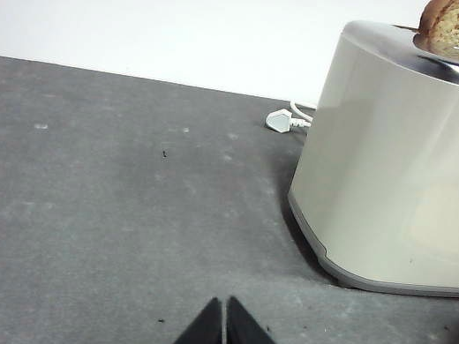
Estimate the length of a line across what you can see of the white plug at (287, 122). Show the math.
Real size ≈ 3.1 cm
Edges: (284, 109), (289, 130)
Apparent size = √((289 - 284)² + (130 - 109)²) = 22 px
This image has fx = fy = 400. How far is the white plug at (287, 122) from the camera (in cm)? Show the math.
Distance from the camera = focal length × real size / apparent size = 400 × 3.1 / 22 = 56.4 cm
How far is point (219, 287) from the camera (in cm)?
30.5
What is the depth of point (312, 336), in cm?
28.3
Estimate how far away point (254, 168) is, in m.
0.49
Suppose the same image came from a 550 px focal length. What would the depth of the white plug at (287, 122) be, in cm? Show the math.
Distance from the camera = focal length × real size / apparent size = 550 × 3.1 / 22 = 77.5 cm
